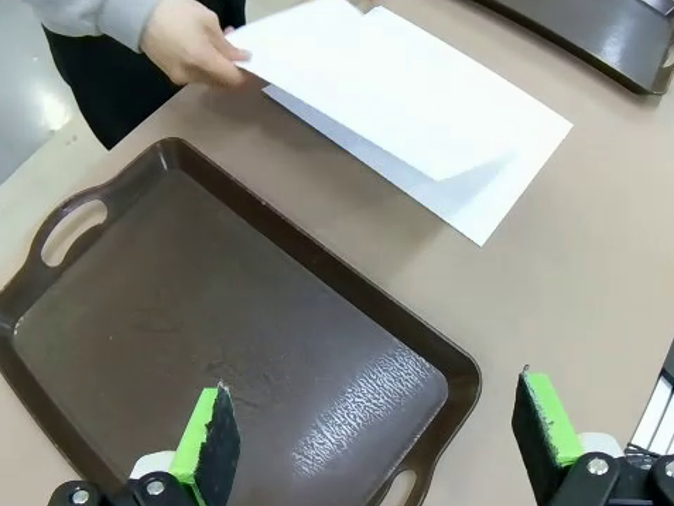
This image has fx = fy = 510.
Question: What distance is the point at (134, 310) from the camera at?
a) 9 inches b) 17 inches
Answer: b

Question: Which has the larger depth value, the point at (266, 118) or the point at (414, 493)?
a) the point at (414, 493) b) the point at (266, 118)
Answer: b

Question: Determine whether the point at (660, 96) is positioned farther from the camera than the point at (177, 211).
a) Yes b) No
Answer: a

Question: How far from the camera would you say the point at (608, 150) is?
a) 11 inches b) 21 inches
Answer: b

Question: How far is the point at (20, 296) from where the picture was taken?
a) 17 inches b) 116 inches c) 61 inches d) 32 inches
Answer: a

Question: Give me the direct distance from the point at (20, 296) to the point at (660, 96).
a) 45 inches b) 63 inches c) 32 inches
Answer: c

